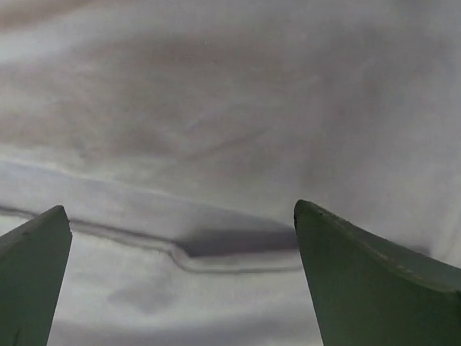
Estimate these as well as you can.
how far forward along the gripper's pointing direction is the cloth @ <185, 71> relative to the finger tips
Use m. 0.059
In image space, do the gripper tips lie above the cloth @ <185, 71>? no
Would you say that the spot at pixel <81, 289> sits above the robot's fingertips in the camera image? no
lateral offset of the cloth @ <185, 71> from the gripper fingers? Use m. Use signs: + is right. 0.001
